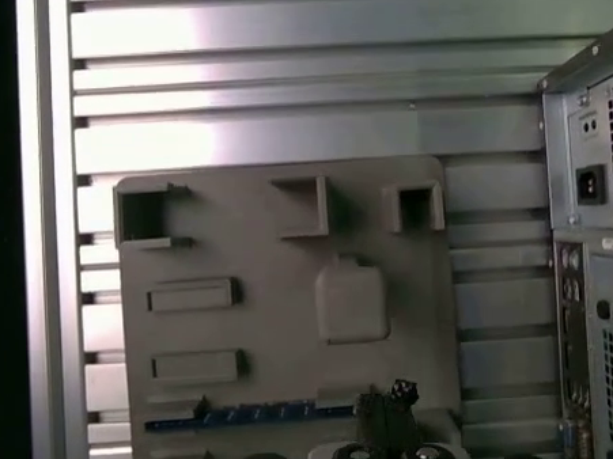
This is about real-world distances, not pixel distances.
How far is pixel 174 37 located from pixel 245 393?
0.244 meters

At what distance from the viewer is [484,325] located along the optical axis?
1.174ft

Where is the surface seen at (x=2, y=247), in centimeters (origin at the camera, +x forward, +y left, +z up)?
(120.3, 65.0, -3.8)

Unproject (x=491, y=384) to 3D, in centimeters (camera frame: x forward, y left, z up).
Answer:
(35.8, -12.5, -10.5)

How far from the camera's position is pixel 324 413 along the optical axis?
0.335 m

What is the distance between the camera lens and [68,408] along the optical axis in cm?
37.6

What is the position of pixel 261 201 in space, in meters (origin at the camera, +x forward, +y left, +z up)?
(0.359, 0.029, 0.019)

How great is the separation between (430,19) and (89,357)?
0.326 meters

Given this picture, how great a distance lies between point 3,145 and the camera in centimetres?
120.5

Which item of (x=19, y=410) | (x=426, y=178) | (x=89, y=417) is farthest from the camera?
(x=19, y=410)

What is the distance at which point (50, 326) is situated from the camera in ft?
1.238

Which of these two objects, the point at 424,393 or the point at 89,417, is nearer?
the point at 424,393

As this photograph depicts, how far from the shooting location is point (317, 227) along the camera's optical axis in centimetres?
32.3

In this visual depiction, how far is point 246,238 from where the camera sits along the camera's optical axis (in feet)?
1.179

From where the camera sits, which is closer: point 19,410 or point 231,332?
point 231,332

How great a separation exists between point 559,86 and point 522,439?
0.773 ft

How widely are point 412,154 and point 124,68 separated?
0.204 metres

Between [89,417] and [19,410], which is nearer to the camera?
[89,417]

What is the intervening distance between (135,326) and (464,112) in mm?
262

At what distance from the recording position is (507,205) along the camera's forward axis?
1.167ft

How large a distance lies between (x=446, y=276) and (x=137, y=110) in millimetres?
236

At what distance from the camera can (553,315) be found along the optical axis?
355 millimetres

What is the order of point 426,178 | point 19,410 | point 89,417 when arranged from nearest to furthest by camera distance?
point 426,178, point 89,417, point 19,410
